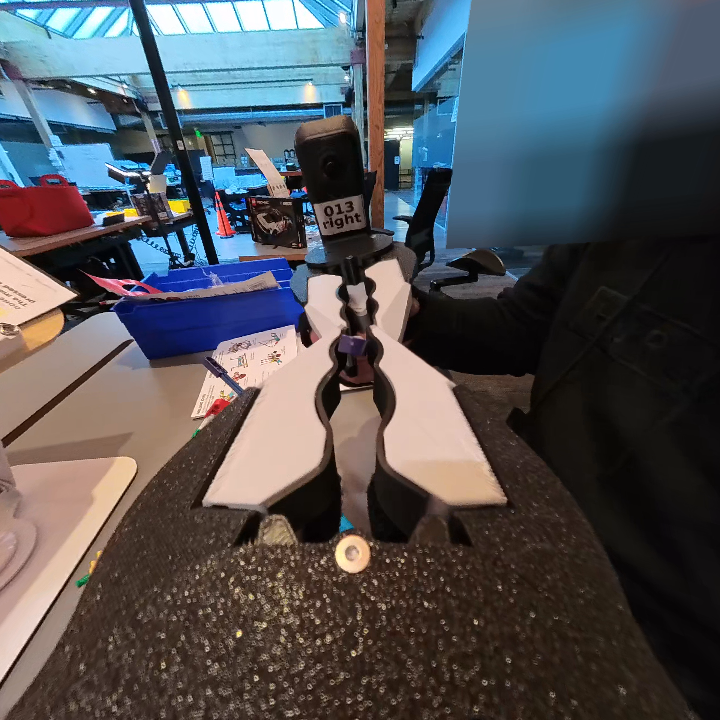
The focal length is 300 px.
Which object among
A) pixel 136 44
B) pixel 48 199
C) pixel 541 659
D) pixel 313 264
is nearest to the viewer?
pixel 541 659

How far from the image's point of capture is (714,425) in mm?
209

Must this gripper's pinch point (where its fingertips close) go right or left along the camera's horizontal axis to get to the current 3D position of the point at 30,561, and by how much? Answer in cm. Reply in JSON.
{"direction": "left", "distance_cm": 27.9}

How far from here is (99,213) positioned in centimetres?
287.1

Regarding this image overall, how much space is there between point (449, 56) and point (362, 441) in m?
5.91

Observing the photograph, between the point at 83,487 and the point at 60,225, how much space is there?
259.2 cm

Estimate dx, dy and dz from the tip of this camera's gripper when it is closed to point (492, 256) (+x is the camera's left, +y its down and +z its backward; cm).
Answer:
(-28.3, -20.6, -49.4)

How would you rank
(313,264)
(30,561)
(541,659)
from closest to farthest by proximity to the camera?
(541,659)
(313,264)
(30,561)

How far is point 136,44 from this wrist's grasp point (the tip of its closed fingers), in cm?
774.8

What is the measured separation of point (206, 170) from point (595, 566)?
20.202 feet

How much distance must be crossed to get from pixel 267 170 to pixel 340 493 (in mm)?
2274

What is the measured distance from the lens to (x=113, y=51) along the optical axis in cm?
483.8

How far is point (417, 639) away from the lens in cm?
4.2

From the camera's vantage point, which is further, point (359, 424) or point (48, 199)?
point (48, 199)

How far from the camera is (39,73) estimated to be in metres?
4.91

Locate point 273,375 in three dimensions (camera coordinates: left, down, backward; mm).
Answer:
(28, 5, -100)

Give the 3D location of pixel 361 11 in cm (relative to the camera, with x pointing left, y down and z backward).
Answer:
(-1.8, -490.7, -425.8)

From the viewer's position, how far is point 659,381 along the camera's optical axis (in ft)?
0.80

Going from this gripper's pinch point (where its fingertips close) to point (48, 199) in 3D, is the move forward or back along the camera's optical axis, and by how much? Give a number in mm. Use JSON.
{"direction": "forward", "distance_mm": 1766}

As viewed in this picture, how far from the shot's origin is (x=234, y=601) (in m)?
0.05

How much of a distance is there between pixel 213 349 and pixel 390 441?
0.55 m

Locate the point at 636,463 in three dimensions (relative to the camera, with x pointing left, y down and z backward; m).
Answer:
(-0.230, 0.086, -0.252)

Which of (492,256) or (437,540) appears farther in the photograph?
(492,256)

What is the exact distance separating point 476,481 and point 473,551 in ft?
0.06

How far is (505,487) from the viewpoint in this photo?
0.07 meters

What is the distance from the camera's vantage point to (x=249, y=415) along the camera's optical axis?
3.31 inches

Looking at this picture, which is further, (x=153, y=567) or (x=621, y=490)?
(x=621, y=490)
